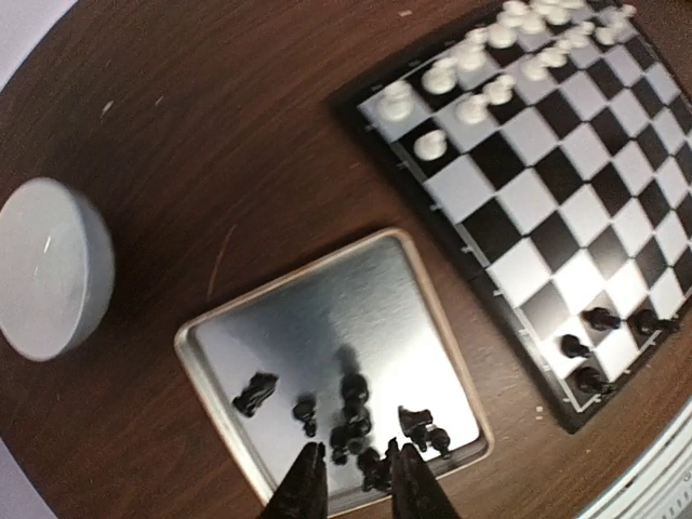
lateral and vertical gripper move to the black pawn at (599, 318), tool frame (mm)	161 to the right, 28 down
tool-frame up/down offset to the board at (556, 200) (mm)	42 up
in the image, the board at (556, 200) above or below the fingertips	above
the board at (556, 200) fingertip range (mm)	199
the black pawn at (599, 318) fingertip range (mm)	199
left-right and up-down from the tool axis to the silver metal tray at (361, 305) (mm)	1 to the right, 28 down
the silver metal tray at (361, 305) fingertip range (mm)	140
